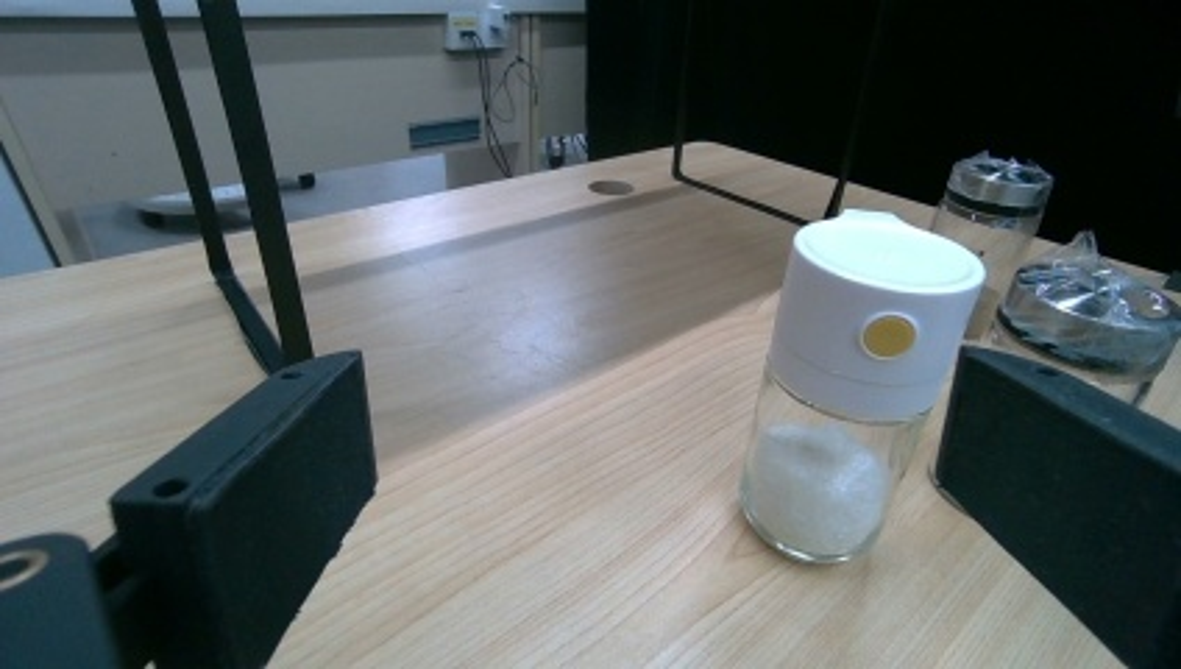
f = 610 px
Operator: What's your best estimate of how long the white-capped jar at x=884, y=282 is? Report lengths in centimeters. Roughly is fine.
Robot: A ruler laid along the white-capped jar at x=884, y=282 would read about 15 centimeters.
